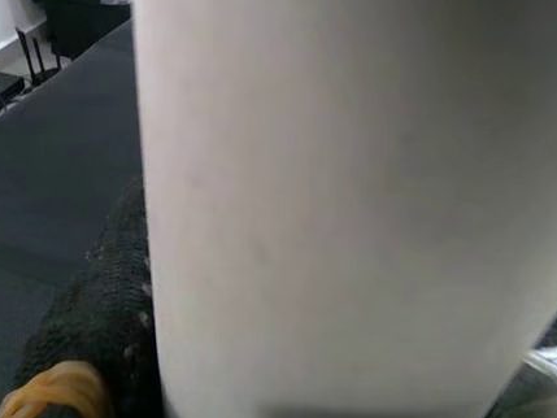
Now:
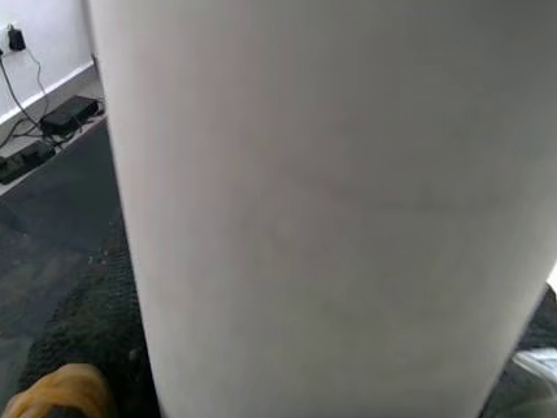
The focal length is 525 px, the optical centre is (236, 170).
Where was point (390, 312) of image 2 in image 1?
out of view
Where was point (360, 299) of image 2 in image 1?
out of view
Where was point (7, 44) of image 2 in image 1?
out of view
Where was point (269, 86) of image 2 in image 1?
out of view
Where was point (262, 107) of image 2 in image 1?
out of view
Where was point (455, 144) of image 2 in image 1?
out of view
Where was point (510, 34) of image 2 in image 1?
out of view
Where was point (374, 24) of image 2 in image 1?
out of view
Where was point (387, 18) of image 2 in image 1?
out of view
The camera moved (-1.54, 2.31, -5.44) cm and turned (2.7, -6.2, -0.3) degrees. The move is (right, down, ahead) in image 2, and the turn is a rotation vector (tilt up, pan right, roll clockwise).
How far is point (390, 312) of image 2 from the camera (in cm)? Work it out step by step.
Match in image 1: out of view, so can't triangulate
Estimated depth: about 5.9 cm
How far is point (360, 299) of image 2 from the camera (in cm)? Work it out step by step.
Match in image 1: out of view, so can't triangulate
Estimated depth: about 5.9 cm
